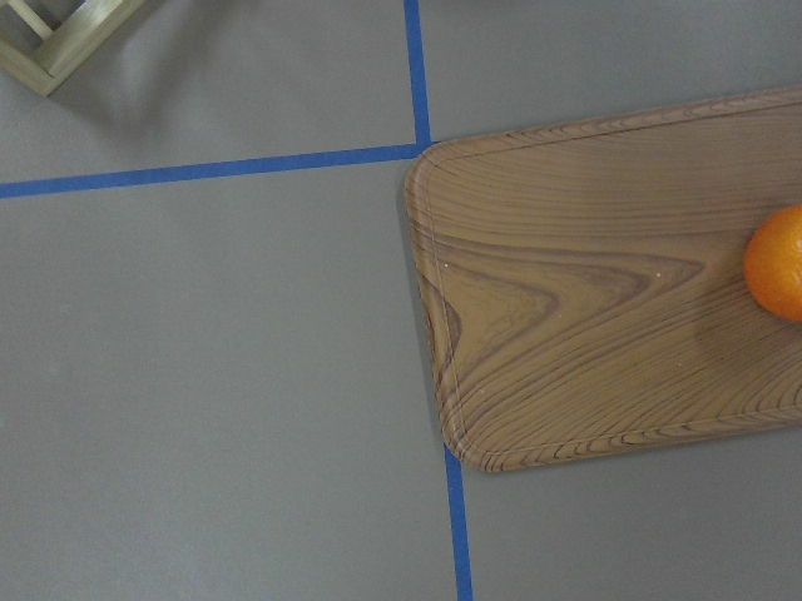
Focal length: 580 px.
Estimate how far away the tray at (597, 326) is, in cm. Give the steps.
Physical size ≈ 21.4 cm
Opposite edges: (599, 119), (650, 445)
Apparent size = √((650 − 599)² + (445 − 119)²) = 330 px
Depth = focal length × physical size / apparent size = 580 × 21.4 / 330 = 37.6 cm
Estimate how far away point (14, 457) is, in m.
0.39
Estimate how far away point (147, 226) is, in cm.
39.7
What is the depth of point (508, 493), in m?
0.38
